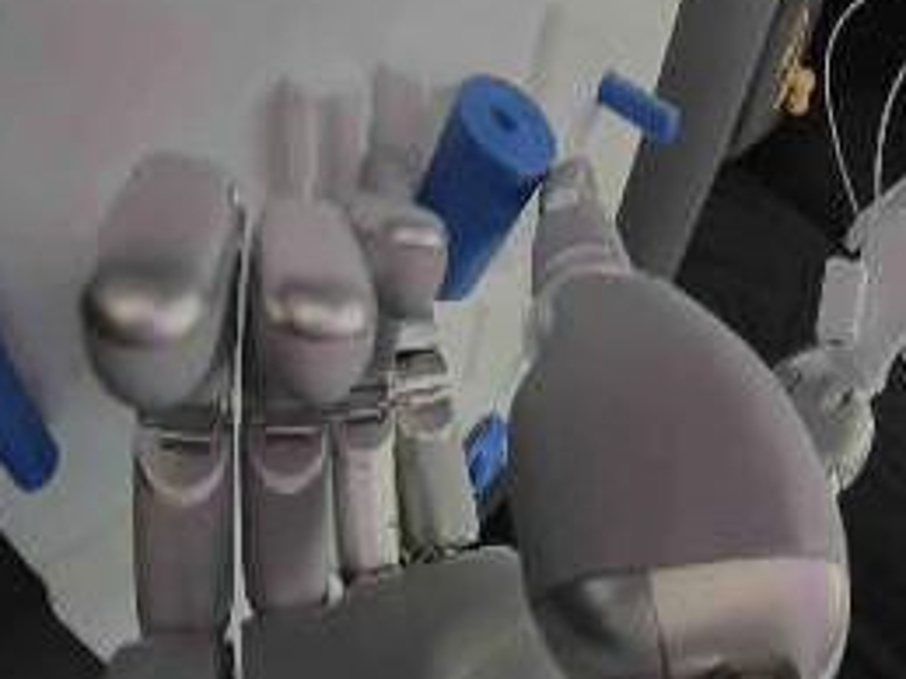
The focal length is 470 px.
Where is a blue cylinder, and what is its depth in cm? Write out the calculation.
Location: (491, 152)
Endpoints: (429, 172), (524, 209)
Size in pixels = sqrt((524 - 429)^2 + (209 - 172)^2) = 102 px
Physical size: about 3.0 cm
Depth = focal length * physical size / size in pixels = 470 * 3.0 / 102 = 13.8 cm
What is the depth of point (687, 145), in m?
0.46
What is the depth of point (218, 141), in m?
0.11
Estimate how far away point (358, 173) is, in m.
0.14
